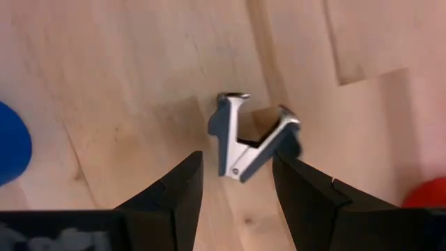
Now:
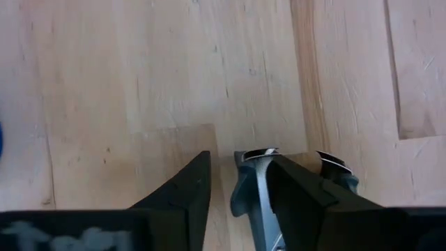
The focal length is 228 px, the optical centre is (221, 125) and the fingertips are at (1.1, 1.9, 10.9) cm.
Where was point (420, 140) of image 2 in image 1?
[354, 84]
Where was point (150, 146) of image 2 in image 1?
[149, 121]
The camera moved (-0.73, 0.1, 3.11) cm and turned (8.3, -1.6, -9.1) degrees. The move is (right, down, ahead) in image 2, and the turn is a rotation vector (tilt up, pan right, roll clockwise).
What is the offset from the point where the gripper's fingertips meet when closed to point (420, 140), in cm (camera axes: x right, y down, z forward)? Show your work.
Match in image 1: (354, 84)
Lens distortion: small
Without the rotation = (354, 84) rotated by (-8.3, 1.6, 9.1) degrees = (364, 139)
Disparity in x = 364 − 420 = -56 px
Pixels from centre = 364 − 221 = 143 px
Depth = (focal length × move right − pixels from centre × move ahead) / disparity = (228 × (-0.73) − 143 × 3.11) / (-56) = (-166.44 − 444.73) / (-56) = -611.17 / (-56) = 10.9 cm
Right of the camera = (x − centre x) × depth / focal length = (420 − 221) × 10.9 / 228 = 9.5 cm
Down from the camera = (y − centre y) × depth / focal length = (140 − 125) × 10.9 / 228 = 0.7 cm
Offset = (right, down, depth) − fingertips = (9.5, 0.7, 10.9) − (1.1, 1.9, 10.9) = (8.4, -1.2, 0.0) cm
If I closed now, would that point be between the fingertips? no
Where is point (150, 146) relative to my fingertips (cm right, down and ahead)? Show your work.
Match in image 1: (149, 121)
Lens distortion: small
Without the rotation = (149, 121) rotated by (-8.3, 1.6, 9.1) degrees = (155, 143)
Disparity in x = 155 − 150 = 5 px, too small to triangulate
Depth ≈ 11.3 cm
Right of the camera = (x − centre x) × depth / focal length = (150 − 221) × 11.3 / 228 = -3.5 cm
Down from the camera = (y − centre y) × depth / focal length = (146 − 125) × 11.3 / 228 = 1.0 cm
Offset = (right, down, depth) − fingertips = (-3.5, 1.0, 11.3) − (1.1, 1.9, 10.9) = (-4.6, -0.9, 0.4) cm
If I closed now, would that point be between the fingertips? maybe
